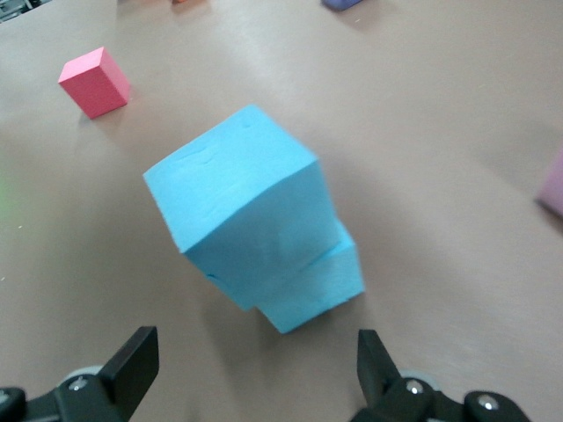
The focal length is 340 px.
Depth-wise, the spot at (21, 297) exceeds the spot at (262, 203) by 17.5 centimeters.
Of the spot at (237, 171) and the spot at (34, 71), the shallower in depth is the spot at (237, 171).
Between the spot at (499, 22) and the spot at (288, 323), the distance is 37.1 centimeters.
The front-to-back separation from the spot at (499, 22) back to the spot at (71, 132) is 12.7 centimeters.
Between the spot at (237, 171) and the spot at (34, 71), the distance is 77.3 centimeters.
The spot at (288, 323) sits 20.9 centimeters from the camera.
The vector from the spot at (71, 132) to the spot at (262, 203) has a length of 46.3 centimeters.
